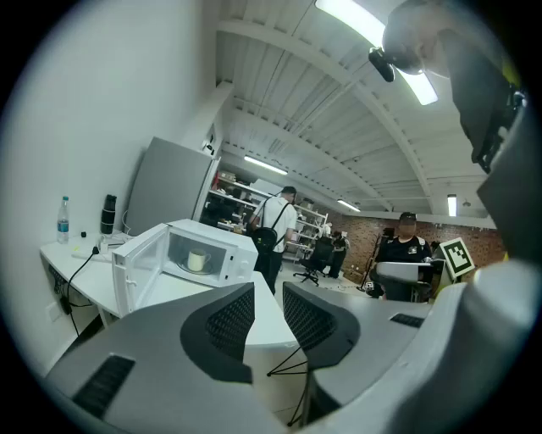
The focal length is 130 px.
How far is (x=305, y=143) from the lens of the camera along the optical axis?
7.548ft

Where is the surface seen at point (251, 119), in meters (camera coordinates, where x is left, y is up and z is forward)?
(0.349, 1.807, 2.003)

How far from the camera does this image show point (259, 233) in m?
1.318

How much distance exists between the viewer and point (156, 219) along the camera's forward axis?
73.3 cm

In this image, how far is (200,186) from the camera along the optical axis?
0.853 meters

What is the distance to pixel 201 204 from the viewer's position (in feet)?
2.831

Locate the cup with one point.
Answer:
[196, 261]

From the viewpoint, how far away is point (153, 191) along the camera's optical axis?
706 mm

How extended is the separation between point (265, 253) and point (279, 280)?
1683 millimetres

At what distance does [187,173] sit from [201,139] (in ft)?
2.723

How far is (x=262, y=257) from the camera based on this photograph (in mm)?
1318

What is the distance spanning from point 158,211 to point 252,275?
0.821 metres

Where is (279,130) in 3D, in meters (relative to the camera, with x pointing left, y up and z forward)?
(-0.169, 1.649, 2.144)

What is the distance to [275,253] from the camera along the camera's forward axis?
135.9 centimetres

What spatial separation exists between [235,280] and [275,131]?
8.227 feet
